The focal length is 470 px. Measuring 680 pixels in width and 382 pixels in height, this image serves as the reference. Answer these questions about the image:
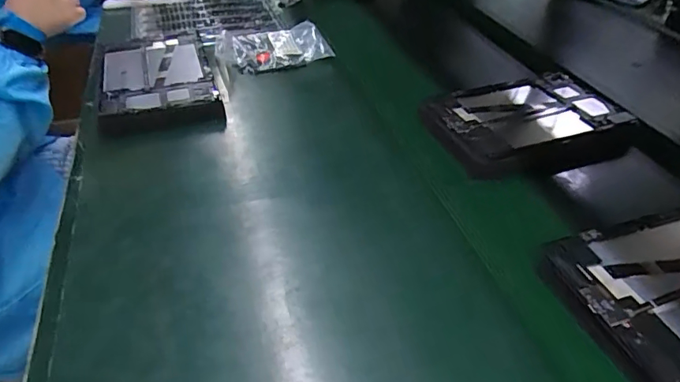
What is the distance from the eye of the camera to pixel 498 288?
0.430 m

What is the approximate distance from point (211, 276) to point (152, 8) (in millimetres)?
680

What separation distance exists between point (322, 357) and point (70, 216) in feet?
0.990

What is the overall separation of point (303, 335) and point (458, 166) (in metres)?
0.262

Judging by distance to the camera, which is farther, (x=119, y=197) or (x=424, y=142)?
(x=424, y=142)

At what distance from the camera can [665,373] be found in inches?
13.22

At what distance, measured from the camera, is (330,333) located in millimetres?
385

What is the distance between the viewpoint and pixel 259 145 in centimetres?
57.8

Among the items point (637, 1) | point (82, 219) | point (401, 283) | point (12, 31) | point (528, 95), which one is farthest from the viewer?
point (637, 1)

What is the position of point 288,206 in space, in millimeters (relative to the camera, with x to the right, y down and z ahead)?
(-55, 16, 502)

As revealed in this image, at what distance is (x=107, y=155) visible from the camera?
22.16 inches

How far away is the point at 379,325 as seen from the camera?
15.42 inches

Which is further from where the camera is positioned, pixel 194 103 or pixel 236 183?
pixel 194 103

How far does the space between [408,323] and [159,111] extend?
0.404 metres

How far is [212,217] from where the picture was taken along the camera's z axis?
0.486m

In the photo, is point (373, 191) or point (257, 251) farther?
point (373, 191)

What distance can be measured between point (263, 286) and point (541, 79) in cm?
49.1

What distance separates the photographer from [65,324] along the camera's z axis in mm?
384

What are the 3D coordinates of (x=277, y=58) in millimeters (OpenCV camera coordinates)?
(-95, -202, 716)

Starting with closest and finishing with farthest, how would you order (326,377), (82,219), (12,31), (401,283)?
(326,377) → (401,283) → (82,219) → (12,31)

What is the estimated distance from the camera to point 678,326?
1.204ft

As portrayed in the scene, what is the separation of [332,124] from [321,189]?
0.112 m

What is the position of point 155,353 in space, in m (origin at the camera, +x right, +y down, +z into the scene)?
(-0.144, 0.126, 0.368)
